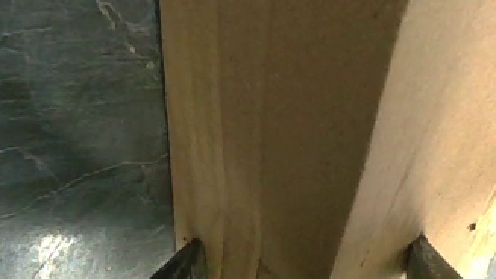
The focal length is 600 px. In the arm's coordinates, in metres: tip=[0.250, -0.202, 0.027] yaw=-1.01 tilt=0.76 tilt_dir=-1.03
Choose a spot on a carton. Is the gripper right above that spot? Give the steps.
Carton: pixel (320, 41)
Spot straight below the gripper: (304, 256)
Error right in the picture ≈ -0.011 m (measured in the arm's xy plane; from this camera angle, the point appears right of the landing spot)
Error up in the picture ≈ 0.081 m
Picture right, in the arm's axes = (cos(yaw), sin(yaw)) = (cos(-1.01), sin(-1.01)) = (0.532, -0.847)
Picture up, in the arm's axes = (-sin(yaw), cos(yaw)) = (0.847, 0.532)
Move = error right × picture right + error up × picture up = -0.011 × (0.532, -0.847) + 0.081 × (0.847, 0.532) = (0.063, 0.052) m
Target = tip + move = (0.250, -0.202) + (0.063, 0.052) = (0.313, -0.150) m
Distance to move = √(0.063² + 0.052²) = 0.082 m
Lined up (within 0.02 m)? 0.082 ≥ 0.02, so no
